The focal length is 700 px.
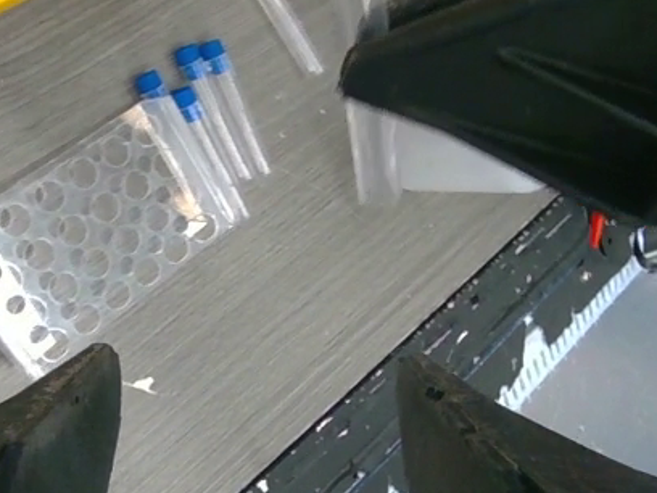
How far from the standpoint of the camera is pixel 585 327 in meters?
0.644

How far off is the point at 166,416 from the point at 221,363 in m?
0.044

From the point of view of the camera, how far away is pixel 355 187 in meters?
0.460

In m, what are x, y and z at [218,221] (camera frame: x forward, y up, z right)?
(0.391, 0.014, -0.063)

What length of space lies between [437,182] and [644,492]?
387 millimetres

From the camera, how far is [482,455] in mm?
92

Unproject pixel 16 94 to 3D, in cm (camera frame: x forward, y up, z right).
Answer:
(32.2, 7.3, -14.9)

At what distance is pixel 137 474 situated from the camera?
37.7cm

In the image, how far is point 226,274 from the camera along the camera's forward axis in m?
0.404

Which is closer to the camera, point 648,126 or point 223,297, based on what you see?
point 648,126

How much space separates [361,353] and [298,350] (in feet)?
0.178

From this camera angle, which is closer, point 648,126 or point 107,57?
point 648,126

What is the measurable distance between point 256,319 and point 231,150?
0.340 feet

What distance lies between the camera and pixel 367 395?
0.484 m

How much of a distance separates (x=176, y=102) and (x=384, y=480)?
30.1cm

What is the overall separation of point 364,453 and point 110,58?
308mm

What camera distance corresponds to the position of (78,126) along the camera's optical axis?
34.2 centimetres

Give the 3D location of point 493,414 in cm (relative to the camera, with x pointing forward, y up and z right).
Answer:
(10.6, -2.5, 2.5)

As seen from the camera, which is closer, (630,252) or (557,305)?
(557,305)

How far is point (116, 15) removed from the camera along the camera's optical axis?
13.81 inches

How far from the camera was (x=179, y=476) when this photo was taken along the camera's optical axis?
0.394m

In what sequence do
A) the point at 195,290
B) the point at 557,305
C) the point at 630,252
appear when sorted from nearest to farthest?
1. the point at 195,290
2. the point at 557,305
3. the point at 630,252

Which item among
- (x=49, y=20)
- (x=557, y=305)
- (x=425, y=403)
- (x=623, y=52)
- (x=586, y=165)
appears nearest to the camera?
(x=425, y=403)
